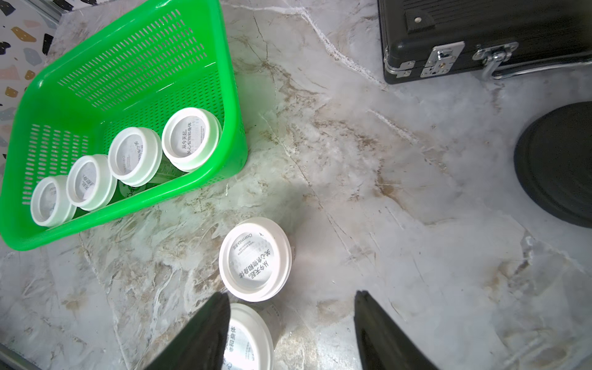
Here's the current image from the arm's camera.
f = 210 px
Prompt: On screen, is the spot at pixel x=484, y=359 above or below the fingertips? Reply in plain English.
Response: In the 2D image, the spot at pixel x=484, y=359 is below the fingertips.

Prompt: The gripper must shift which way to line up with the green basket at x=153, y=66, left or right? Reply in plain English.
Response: Relative to the gripper, the green basket at x=153, y=66 is on the left.

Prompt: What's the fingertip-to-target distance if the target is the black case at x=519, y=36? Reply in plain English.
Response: The distance from the fingertips to the black case at x=519, y=36 is 29.5 cm.

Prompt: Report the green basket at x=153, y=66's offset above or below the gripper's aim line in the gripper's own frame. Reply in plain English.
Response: The gripper-frame vertical offset from the gripper line to the green basket at x=153, y=66 comes out to 9.7 cm up.

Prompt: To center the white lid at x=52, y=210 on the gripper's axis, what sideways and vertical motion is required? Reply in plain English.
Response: The in-plane displacement from the gripper axis to the white lid at x=52, y=210 amounts to 34.5 cm to the left and 7.7 cm down.

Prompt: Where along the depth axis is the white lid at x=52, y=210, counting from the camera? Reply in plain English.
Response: The white lid at x=52, y=210 sits 29.7 cm from the camera.

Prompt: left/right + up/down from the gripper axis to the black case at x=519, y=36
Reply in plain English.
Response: To center the black case at x=519, y=36 on the tool axis, the gripper moves 21.1 cm to the right and 11.6 cm up.

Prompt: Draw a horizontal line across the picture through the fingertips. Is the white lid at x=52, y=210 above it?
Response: Yes.

